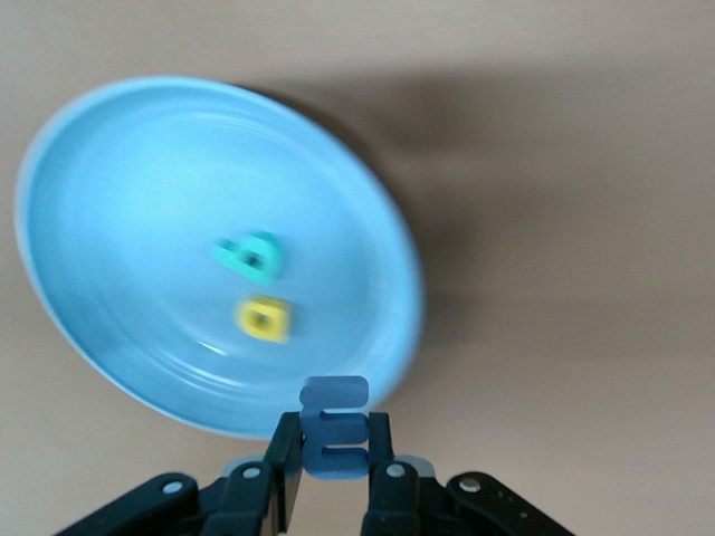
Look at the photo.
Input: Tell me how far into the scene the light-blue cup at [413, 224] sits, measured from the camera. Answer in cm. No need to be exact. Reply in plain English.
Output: I don't see any light-blue cup in this image.
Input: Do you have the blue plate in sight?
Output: Yes.
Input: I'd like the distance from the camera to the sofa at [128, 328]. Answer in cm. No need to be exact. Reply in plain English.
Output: The camera can't see the sofa from here.
